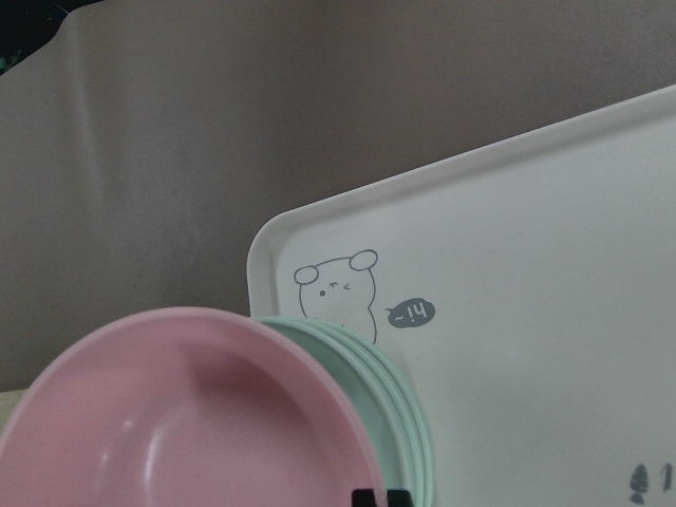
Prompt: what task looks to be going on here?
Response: Possibly stacking or unstacking bowls

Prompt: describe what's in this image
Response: A pink bowl in the foreground partly covers a stack of pale green bowls on a white tray printed with a winking cartoon animal, all on a grey-brown surface.

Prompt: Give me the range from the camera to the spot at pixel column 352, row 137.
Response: 32.3 cm

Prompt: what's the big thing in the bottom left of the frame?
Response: A pink bowl

